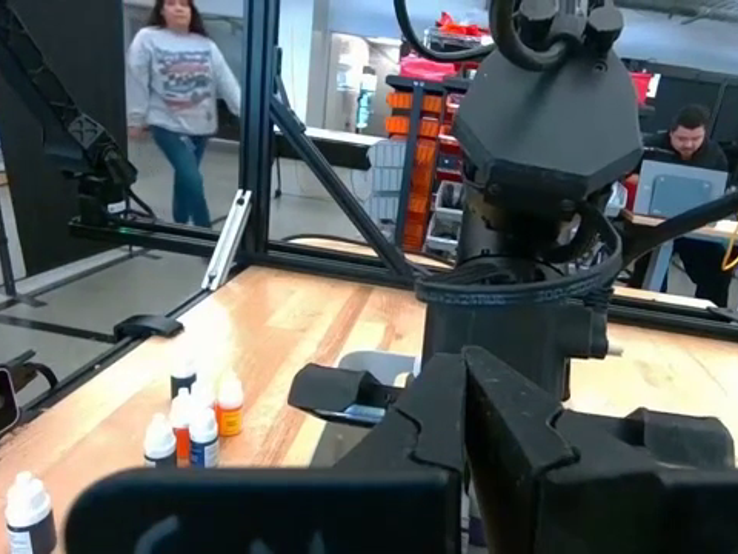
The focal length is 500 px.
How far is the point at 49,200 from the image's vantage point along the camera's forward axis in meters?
2.623

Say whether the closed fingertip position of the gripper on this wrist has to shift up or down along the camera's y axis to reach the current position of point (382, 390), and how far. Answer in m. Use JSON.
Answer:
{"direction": "down", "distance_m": 0.033}

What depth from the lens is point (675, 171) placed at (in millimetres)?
2023

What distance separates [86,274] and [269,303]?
2.558 m

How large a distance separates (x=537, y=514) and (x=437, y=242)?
2393 millimetres

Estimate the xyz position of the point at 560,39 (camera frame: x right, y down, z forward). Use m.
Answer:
(0.072, -0.090, 0.181)

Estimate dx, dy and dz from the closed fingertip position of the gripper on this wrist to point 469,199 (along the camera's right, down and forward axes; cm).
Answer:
(2.2, -5.2, 9.8)

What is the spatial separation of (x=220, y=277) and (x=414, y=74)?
7.077ft

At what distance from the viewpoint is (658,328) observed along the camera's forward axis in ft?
2.162

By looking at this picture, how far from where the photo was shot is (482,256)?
0.219 meters

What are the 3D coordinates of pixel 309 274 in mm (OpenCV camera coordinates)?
(-83, -3, 727)

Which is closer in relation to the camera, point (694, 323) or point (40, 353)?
point (694, 323)

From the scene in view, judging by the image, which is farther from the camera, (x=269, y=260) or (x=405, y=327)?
(x=269, y=260)

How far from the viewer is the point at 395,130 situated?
2.707m

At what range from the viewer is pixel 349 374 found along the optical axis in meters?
0.226

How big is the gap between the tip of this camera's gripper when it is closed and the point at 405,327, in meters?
0.485

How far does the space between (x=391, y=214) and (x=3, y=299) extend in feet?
6.237

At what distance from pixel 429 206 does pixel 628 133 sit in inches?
94.20

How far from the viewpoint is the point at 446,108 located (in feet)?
7.725

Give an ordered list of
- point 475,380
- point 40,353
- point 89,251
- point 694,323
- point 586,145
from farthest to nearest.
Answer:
1. point 89,251
2. point 40,353
3. point 694,323
4. point 586,145
5. point 475,380

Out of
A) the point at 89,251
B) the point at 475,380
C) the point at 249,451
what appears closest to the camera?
the point at 475,380

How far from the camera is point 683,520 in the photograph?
3.3 cm

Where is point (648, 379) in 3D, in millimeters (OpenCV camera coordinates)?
(308, 113, 520)

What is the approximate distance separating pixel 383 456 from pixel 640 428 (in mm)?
168

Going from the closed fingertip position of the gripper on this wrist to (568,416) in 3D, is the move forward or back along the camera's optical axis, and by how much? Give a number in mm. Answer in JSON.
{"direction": "back", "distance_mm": 38}

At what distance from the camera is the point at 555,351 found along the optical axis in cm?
16.1

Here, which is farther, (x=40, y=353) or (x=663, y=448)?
(x=40, y=353)
